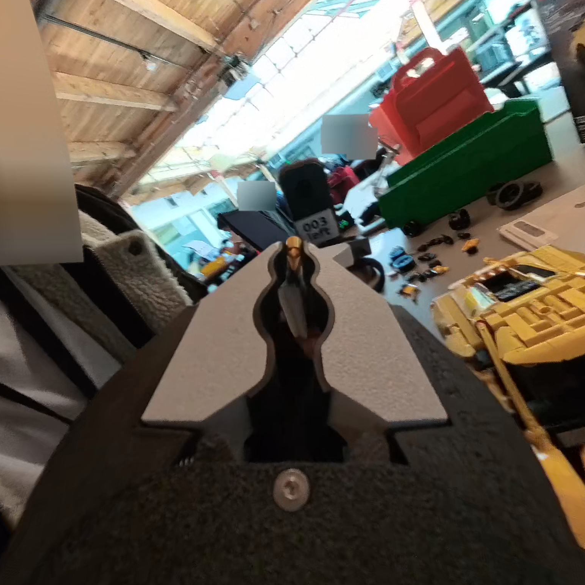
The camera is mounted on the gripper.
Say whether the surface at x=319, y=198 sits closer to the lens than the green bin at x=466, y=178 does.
yes

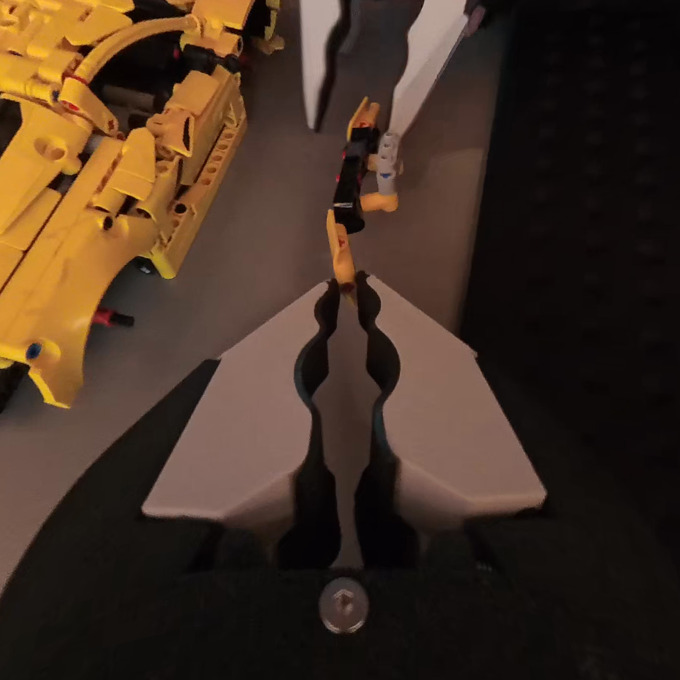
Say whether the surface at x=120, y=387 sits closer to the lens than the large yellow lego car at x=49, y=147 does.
no

